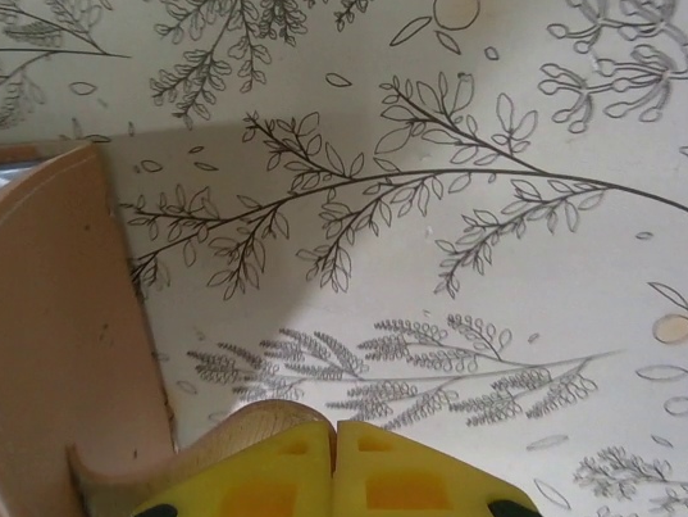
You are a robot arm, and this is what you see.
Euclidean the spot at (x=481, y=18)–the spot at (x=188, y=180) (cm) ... 7.5
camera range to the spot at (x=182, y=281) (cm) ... 13.2
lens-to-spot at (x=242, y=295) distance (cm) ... 13.2
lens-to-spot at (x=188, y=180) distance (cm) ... 12.2
